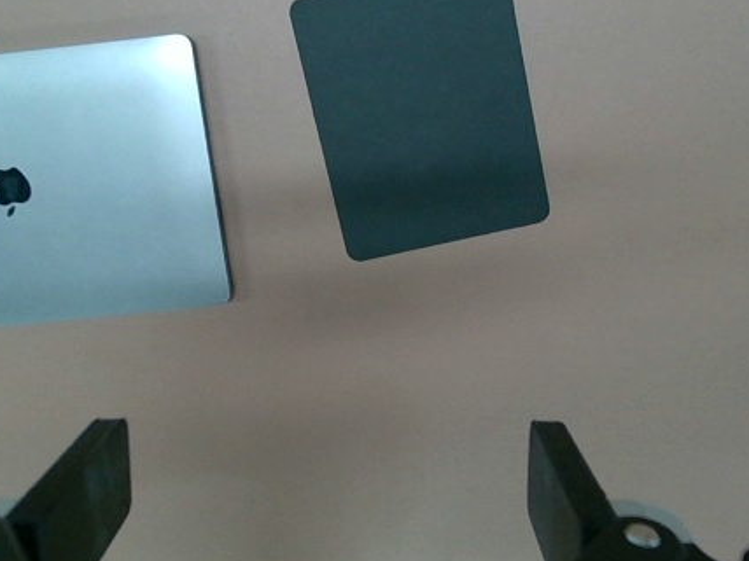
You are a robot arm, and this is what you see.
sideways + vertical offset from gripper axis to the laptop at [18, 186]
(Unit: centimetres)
26.0cm left, 2.7cm up
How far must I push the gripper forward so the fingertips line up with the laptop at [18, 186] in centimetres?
Approx. 35.2cm
